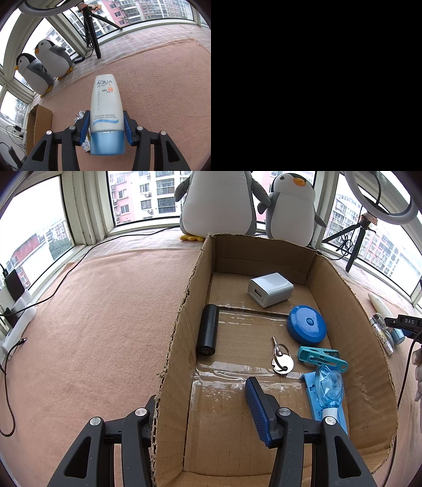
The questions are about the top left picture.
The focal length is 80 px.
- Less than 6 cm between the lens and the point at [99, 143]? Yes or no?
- No
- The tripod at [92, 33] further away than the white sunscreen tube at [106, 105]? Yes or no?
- Yes
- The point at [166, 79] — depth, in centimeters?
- 12.6 cm
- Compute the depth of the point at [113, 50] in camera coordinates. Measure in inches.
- 10.3 in
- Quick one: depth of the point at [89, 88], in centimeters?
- 21.5 cm
